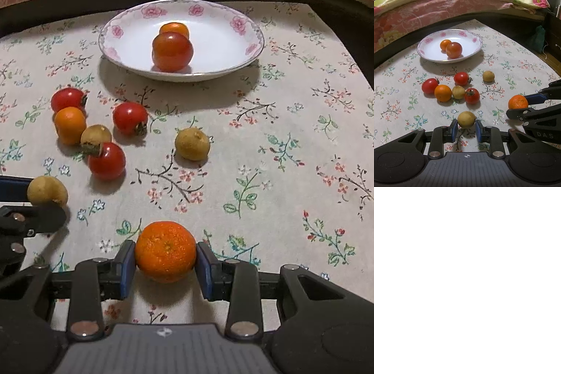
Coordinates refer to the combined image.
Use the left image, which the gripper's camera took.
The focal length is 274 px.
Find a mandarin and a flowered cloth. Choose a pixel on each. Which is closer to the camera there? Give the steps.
Mandarin: pixel (165, 251), depth ≈ 12.8 cm
Flowered cloth: pixel (325, 168), depth ≈ 20.6 cm
Comparison: 12.8 < 20.6
Closer to the camera: mandarin
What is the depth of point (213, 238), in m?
0.184
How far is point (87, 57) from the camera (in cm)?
29.8
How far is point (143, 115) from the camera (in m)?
0.220
